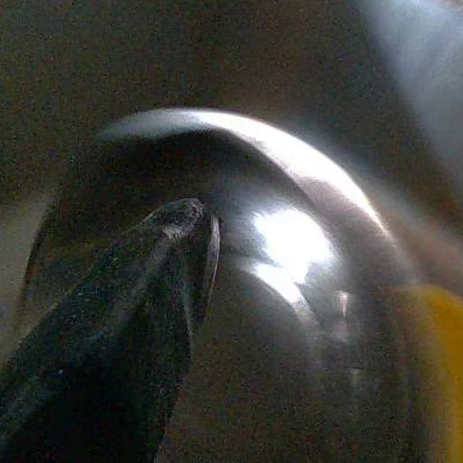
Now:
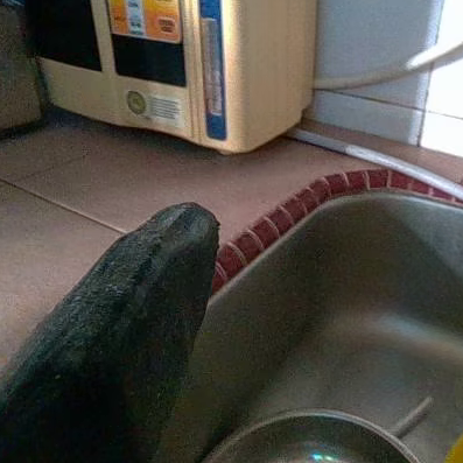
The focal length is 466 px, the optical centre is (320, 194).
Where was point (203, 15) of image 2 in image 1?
out of view
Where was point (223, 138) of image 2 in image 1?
out of view
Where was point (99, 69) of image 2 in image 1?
out of view
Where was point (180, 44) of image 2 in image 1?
out of view
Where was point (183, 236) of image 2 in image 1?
on the gripper
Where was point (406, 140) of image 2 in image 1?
out of view
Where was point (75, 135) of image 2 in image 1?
out of view
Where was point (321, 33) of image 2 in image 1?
out of view
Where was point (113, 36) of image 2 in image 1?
out of view
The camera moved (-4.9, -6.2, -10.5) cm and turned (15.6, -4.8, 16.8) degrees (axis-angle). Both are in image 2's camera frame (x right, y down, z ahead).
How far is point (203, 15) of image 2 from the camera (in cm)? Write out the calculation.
Match in image 1: out of view, so can't triangulate
Depth by eye ≈ 31.8 cm
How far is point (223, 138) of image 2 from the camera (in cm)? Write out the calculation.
Match in image 1: out of view, so can't triangulate
Depth by eye ≈ 35.3 cm
